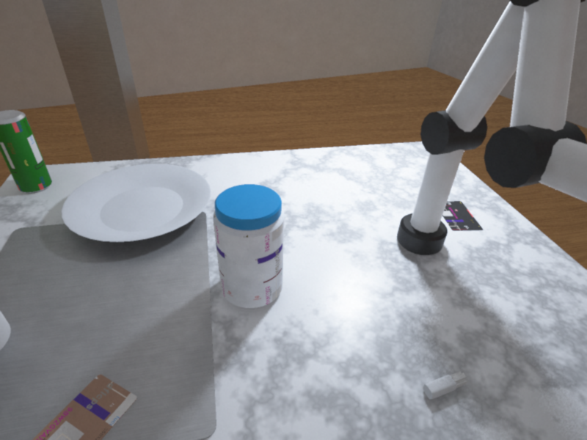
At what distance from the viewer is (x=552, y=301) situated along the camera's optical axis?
19.65 inches

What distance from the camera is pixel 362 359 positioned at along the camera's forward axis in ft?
1.377

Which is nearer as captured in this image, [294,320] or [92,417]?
[92,417]

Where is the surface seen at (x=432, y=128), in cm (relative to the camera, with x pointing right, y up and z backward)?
(17.5, 11.5, -47.2)

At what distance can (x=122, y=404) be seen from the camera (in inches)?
14.49

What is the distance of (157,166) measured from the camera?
2.312 ft

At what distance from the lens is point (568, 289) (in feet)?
1.701

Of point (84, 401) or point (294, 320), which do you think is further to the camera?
point (294, 320)

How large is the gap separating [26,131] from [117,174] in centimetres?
14.9

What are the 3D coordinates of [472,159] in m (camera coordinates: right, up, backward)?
(1.066, 0.360, -2.228)

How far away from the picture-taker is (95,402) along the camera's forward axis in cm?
36.9

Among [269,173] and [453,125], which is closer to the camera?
[453,125]

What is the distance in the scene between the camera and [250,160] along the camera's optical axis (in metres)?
0.789

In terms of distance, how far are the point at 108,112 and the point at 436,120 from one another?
5.200ft

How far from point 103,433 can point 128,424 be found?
2.1cm

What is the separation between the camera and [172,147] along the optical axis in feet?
7.294

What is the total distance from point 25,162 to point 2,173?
65.52 inches
